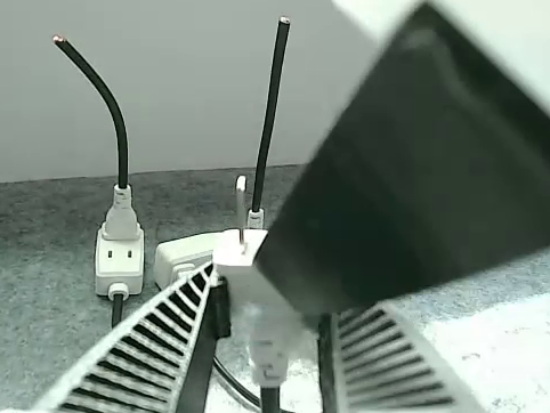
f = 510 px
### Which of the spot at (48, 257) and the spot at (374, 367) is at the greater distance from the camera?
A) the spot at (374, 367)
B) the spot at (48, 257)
B) the spot at (48, 257)

